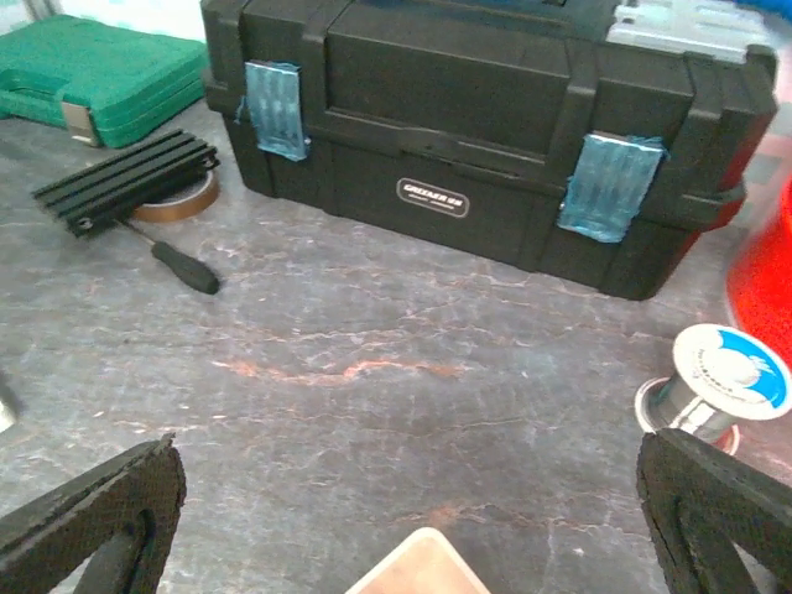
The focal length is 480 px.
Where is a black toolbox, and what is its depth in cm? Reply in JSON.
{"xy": [438, 116], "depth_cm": 33.2}
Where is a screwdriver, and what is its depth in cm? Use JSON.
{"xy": [193, 272], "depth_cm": 37.6}
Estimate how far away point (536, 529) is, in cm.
26.6
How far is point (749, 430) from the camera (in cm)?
31.0
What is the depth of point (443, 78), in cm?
31.1
